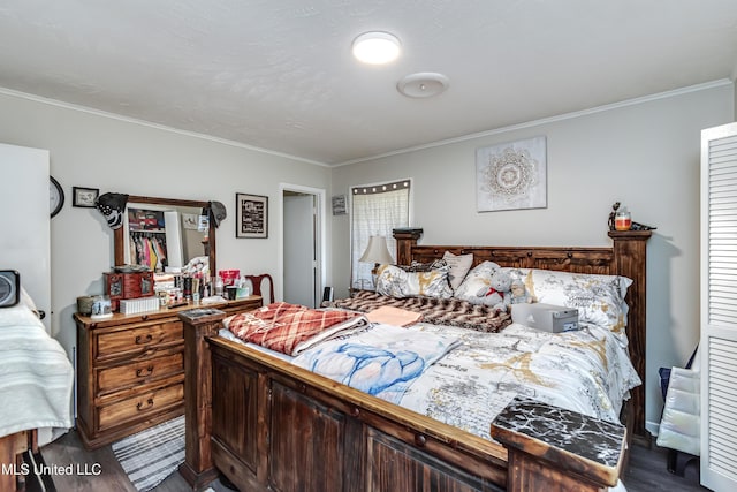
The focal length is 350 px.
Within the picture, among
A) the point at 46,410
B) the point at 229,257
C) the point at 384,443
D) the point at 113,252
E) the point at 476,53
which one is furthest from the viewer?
the point at 229,257

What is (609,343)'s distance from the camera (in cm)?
205

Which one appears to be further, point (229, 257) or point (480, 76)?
point (229, 257)

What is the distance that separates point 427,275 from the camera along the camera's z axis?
3.08 metres

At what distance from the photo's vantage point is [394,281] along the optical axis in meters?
3.16

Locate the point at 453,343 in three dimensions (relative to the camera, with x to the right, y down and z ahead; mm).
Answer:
(398, 461, 1625)

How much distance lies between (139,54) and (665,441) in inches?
152

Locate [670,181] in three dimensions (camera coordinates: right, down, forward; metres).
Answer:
(2.17, -0.46, 2.48)

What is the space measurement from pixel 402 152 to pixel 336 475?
11.2 ft

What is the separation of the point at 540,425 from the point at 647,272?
245 cm

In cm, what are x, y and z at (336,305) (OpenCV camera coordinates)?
(-26, 50, 286)

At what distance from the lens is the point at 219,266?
11.6 feet

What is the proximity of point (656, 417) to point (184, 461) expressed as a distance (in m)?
3.22

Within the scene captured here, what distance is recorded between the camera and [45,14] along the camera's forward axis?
1.59m

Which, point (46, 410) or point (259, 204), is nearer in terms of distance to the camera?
point (46, 410)

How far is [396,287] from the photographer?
10.3 ft

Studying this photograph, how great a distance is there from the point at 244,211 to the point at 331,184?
1407 millimetres

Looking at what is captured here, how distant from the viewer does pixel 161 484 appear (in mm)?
1967

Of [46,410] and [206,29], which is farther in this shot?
[206,29]

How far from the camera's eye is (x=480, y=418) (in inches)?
40.8

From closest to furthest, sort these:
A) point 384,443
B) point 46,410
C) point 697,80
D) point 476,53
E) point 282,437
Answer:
1. point 46,410
2. point 384,443
3. point 282,437
4. point 476,53
5. point 697,80

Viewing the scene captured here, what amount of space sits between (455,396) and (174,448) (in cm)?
215

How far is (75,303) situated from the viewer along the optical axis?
2672 millimetres
